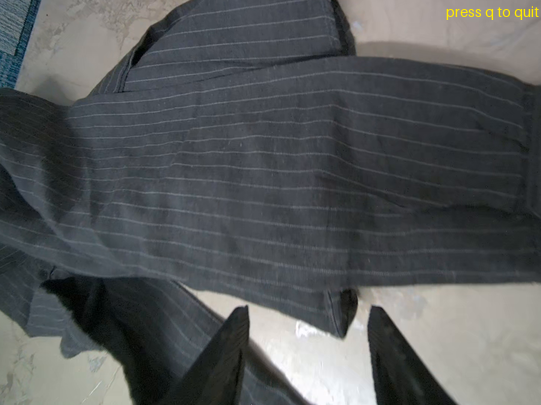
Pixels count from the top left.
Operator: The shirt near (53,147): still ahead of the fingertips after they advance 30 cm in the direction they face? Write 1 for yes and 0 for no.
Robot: 0
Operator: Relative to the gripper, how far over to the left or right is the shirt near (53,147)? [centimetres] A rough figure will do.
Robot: Left 27 cm
